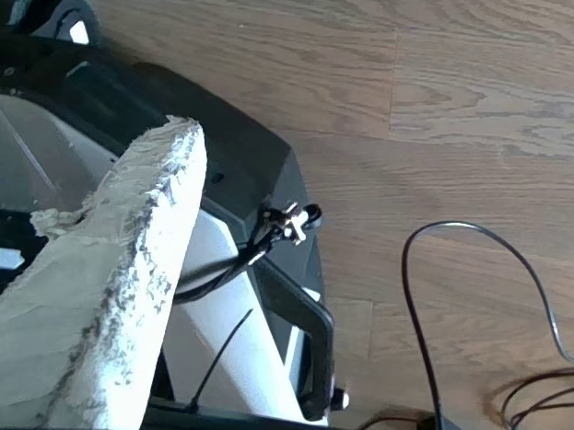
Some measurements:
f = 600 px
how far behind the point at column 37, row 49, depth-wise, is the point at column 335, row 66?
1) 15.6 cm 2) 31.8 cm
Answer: 1
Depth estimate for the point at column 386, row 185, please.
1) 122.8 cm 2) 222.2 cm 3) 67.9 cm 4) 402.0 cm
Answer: 3
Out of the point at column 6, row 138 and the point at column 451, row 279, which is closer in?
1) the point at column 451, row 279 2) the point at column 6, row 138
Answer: 2
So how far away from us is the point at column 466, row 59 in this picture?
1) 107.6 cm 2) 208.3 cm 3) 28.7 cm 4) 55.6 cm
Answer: 4
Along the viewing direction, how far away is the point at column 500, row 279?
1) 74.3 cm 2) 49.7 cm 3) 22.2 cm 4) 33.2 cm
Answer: 1
